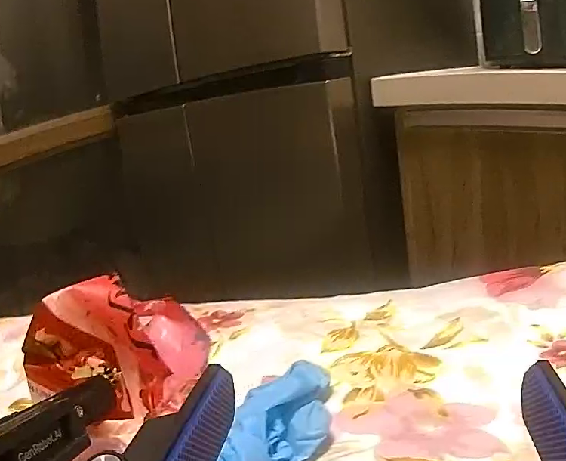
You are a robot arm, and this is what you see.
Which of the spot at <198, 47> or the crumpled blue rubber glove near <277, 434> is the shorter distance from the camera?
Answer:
the crumpled blue rubber glove near <277, 434>
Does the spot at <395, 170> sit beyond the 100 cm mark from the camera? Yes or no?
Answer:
no
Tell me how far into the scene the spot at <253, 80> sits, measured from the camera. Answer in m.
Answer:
0.770 m
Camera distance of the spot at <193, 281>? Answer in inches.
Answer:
43.9 in
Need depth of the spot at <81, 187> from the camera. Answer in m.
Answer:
1.187 m
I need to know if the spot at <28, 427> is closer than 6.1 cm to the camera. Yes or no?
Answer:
no
